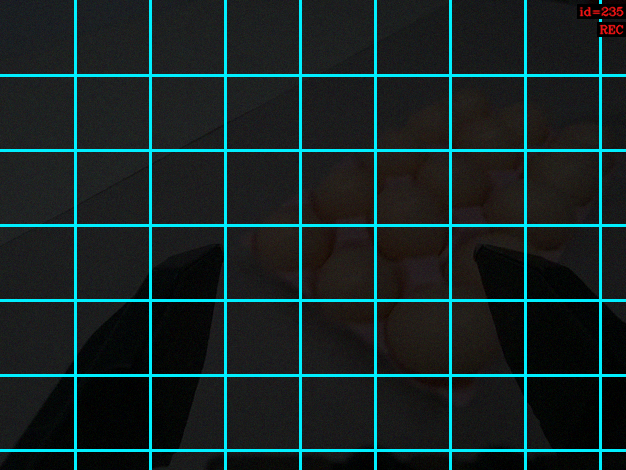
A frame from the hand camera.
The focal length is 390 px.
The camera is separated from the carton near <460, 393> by 14.8 centimeters.
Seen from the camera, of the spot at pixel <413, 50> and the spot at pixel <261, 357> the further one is the spot at pixel <413, 50>.
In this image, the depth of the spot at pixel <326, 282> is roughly 17.2 centimeters.
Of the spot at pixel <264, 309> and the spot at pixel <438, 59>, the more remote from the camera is the spot at pixel <438, 59>.
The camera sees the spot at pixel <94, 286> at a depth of 21.9 centimeters.
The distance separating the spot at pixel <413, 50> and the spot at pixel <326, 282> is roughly 40.0 centimeters.
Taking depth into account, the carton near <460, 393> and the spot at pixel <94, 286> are 19.9 centimeters apart.
